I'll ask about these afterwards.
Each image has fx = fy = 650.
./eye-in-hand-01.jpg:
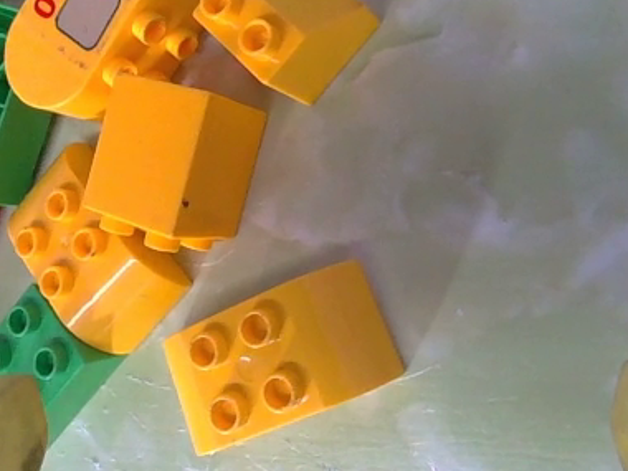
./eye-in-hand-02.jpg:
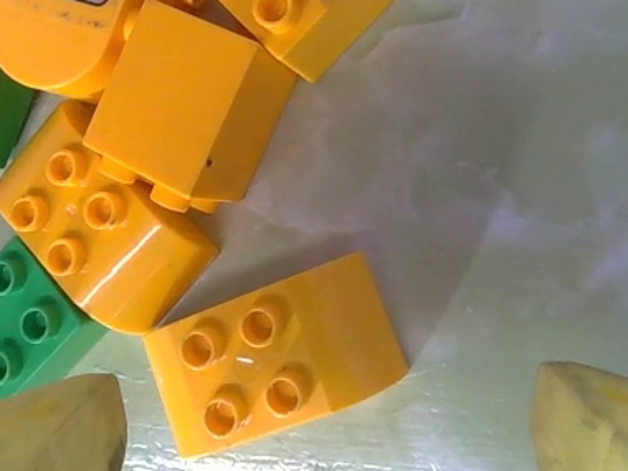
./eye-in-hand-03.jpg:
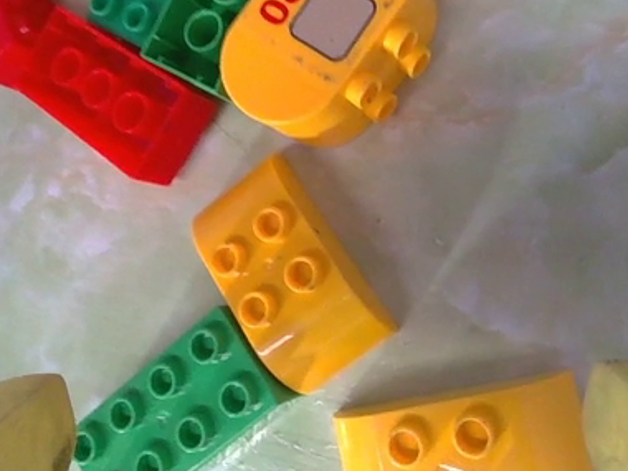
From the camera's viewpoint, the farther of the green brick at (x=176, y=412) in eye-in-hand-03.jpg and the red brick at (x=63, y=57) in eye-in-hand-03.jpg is the red brick.
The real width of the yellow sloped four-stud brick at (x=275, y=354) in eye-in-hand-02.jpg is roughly 31 millimetres.
